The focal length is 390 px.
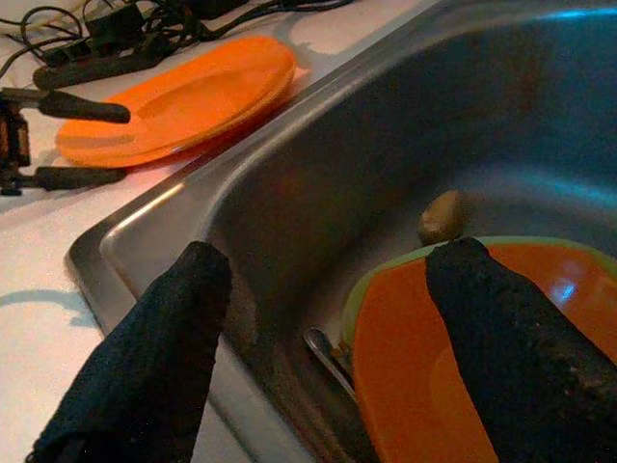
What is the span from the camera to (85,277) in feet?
0.680

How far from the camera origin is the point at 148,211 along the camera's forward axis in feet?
0.787

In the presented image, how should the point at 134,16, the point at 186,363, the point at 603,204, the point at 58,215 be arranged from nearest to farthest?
the point at 186,363 → the point at 58,215 → the point at 603,204 → the point at 134,16

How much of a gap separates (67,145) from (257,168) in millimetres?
198

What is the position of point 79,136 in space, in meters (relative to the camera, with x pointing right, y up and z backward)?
(-0.208, 0.085, -0.349)

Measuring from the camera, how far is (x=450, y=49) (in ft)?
1.072

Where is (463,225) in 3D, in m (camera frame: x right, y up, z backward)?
(0.153, 0.004, -0.378)

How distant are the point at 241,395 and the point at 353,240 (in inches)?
9.11

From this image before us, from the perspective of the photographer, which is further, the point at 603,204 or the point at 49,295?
the point at 603,204

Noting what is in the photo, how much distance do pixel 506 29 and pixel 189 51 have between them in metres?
0.404

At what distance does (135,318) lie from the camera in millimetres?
70

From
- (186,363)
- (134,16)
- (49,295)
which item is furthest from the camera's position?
(134,16)

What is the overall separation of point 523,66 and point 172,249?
320 millimetres

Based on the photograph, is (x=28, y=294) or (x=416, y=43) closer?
(x=28, y=294)

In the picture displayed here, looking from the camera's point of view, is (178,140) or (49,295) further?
(178,140)

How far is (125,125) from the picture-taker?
13.87 inches

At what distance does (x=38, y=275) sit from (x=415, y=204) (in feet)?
1.030

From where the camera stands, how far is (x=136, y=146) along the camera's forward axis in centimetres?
31.0

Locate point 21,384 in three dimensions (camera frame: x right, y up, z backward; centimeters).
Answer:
(-12.8, -6.9, -17.2)

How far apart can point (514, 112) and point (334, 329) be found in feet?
0.840

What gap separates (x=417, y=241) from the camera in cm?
38.0

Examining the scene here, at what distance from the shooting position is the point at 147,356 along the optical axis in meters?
0.063

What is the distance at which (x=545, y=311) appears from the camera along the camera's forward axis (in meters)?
0.068
